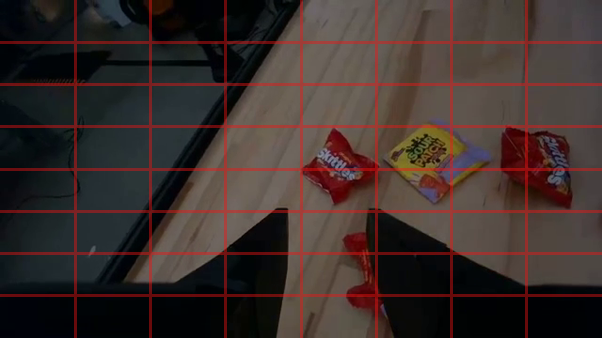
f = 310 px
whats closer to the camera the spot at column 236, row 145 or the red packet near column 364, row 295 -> The red packet near column 364, row 295
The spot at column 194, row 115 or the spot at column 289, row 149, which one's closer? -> The spot at column 289, row 149
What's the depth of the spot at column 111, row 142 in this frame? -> 84.1 in
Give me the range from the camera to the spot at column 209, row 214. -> 15.2 in
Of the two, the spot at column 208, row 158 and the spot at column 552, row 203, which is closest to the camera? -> The spot at column 552, row 203
